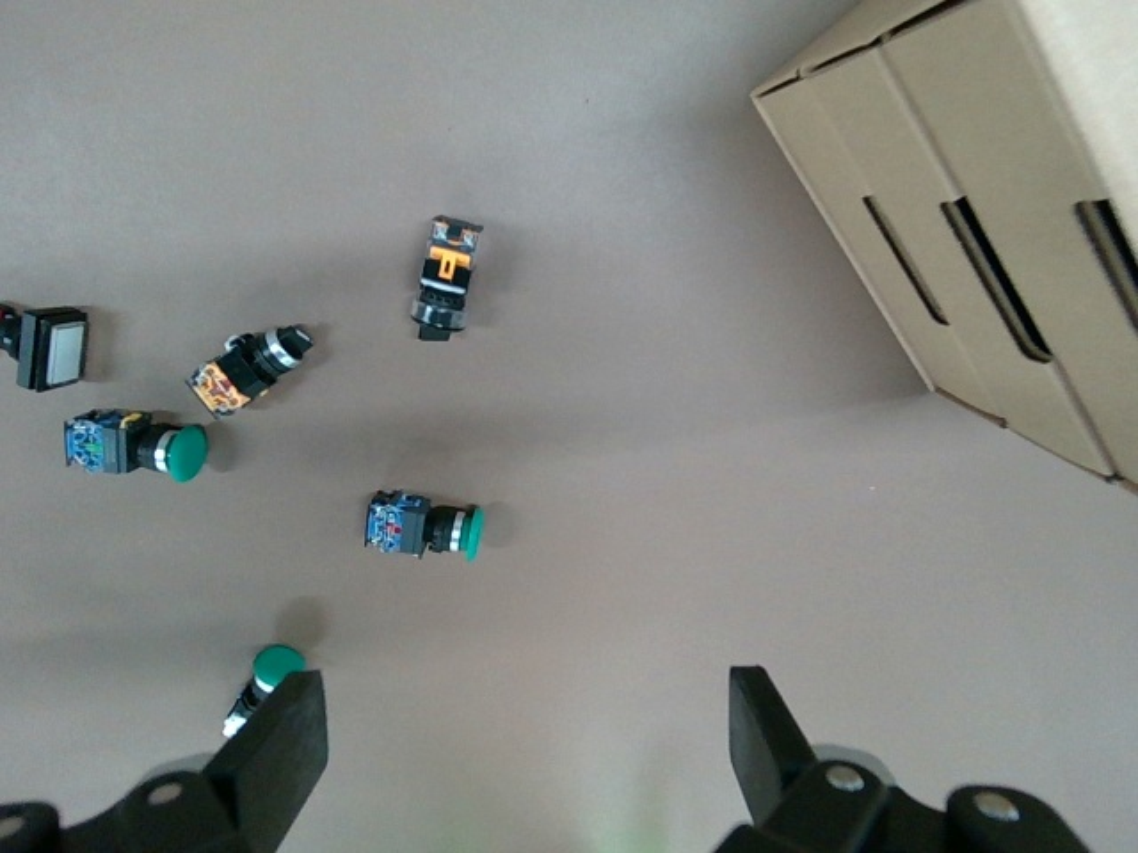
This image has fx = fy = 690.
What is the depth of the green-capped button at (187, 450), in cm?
45.6
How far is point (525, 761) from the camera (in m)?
0.582
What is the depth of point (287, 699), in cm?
13.4
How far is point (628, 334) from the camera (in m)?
0.466
